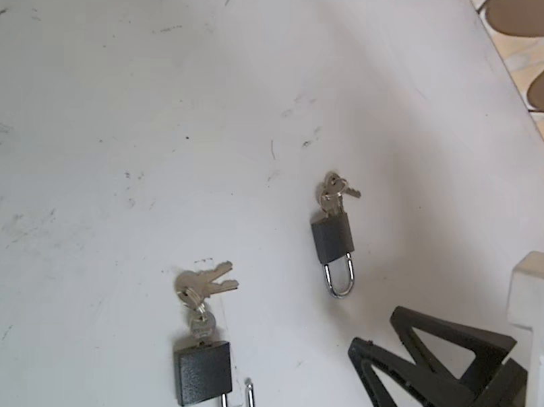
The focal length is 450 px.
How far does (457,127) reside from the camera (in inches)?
18.02

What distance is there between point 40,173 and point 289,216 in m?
0.150

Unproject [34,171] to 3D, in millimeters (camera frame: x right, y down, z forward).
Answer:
(-109, -12, 227)

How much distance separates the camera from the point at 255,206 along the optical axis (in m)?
0.299

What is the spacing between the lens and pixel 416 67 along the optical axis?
0.422 meters

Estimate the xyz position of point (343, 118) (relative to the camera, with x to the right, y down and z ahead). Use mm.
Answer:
(58, -61, 357)

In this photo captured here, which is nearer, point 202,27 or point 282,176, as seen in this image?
point 202,27

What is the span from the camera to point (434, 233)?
1.374ft

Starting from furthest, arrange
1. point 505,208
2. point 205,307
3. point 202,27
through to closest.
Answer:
1. point 505,208
2. point 202,27
3. point 205,307

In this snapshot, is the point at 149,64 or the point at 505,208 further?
the point at 505,208

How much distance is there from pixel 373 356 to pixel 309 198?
0.117 m

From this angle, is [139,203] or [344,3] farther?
[344,3]

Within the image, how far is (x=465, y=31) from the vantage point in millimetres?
480

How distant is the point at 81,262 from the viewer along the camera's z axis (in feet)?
0.768

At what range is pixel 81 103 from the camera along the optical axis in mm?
243

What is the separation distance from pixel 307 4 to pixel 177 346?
0.795ft

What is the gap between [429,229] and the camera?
415mm

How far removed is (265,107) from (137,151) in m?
0.094

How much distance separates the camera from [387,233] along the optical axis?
1.238ft

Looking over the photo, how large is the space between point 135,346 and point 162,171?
9.1 cm

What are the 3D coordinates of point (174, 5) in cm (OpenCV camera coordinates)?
(-5.3, -10.4, 27.9)

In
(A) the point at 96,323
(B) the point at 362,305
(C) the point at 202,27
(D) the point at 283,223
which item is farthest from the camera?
(B) the point at 362,305

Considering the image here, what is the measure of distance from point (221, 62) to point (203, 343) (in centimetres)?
16.1
